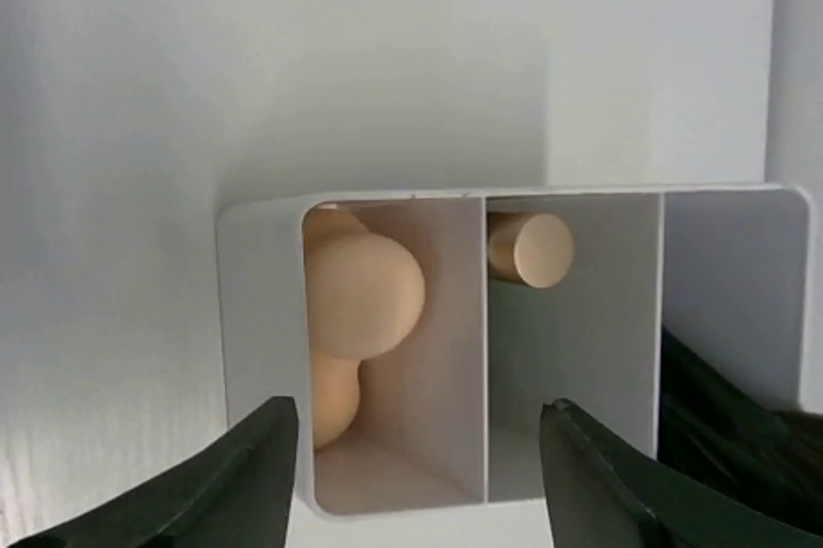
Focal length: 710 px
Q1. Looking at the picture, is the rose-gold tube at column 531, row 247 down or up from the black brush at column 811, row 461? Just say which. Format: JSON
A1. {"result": "up"}

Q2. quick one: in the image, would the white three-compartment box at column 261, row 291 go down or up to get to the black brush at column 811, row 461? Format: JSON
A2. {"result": "down"}

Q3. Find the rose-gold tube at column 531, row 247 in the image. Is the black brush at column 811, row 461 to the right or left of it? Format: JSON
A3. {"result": "right"}

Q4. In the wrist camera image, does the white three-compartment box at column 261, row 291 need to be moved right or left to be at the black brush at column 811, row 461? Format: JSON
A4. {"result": "right"}

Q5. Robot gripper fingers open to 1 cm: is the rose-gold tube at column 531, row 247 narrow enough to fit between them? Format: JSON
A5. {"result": false}

